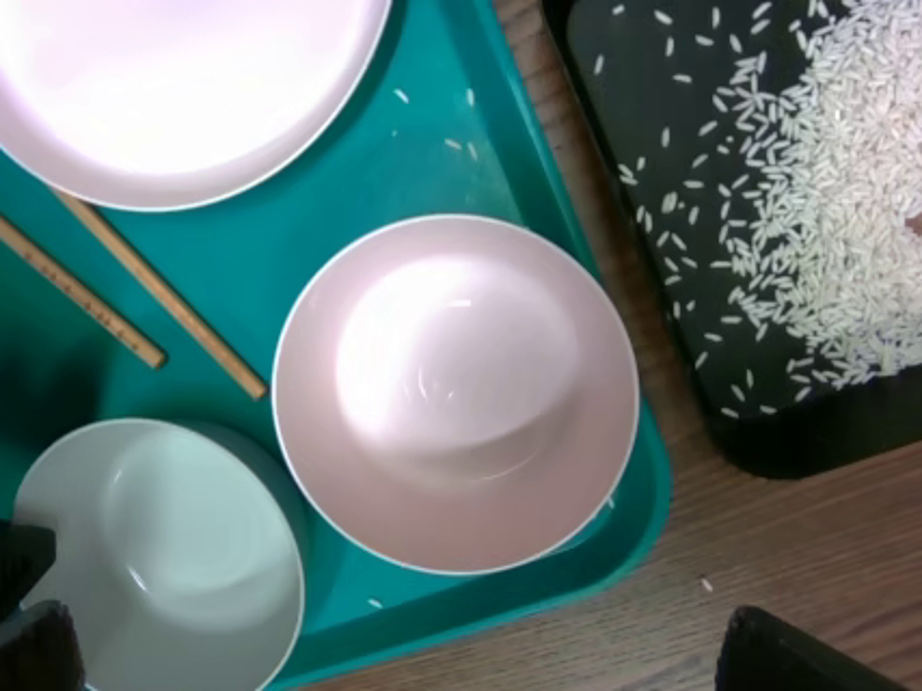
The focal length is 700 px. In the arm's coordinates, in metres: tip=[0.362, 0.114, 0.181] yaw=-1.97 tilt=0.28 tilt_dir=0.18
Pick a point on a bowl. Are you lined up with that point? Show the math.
Bowl: at (456, 402)
Going straight down, the gripper lands at: (472, 385)
Error right in the picture ≈ -0.006 m
Error up in the picture ≈ -0.007 m
Picture right, in the arm's axes = (cos(yaw), sin(yaw)) = (cos(-1.97), sin(-1.97)) = (-0.389, -0.921)
Picture up, in the arm's axes = (-sin(yaw), cos(yaw)) = (0.921, -0.389)
Move = error right * picture right + error up * picture up = -0.006 * (-0.389, -0.921) + (-0.007) * (0.921, -0.389) = (-0.004, 0.008) m
Goal = tip + move = (0.362, 0.114) + (-0.004, 0.008) = (0.358, 0.122) m
Distance to move = sqrt((-0.004)^2 + 0.008^2) = 0.009 m
Lined up (within 0.02 m)? 0.009 < 0.02, so yes
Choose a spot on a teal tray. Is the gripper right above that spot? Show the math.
Teal tray: at (39, 376)
Going straight down, the gripper lands at: (472, 385)
Error right in the picture ≈ -0.191 m
Error up in the picture ≈ -0.005 m
Picture right, in the arm's axes = (cos(yaw), sin(yaw)) = (cos(-1.97), sin(-1.97)) = (-0.389, -0.921)
Picture up, in the arm's axes = (-sin(yaw), cos(yaw)) = (0.921, -0.389)
Move = error right * picture right + error up * picture up = -0.191 * (-0.389, -0.921) + (-0.005) * (0.921, -0.389) = (0.070, 0.178) m
Goal = tip + move = (0.362, 0.114) + (0.070, 0.178) = (0.432, 0.292) m
Distance to move = sqrt(0.070^2 + 0.178^2) = 0.191 m
Lined up (within 0.02 m)? 0.191 >= 0.02, so no
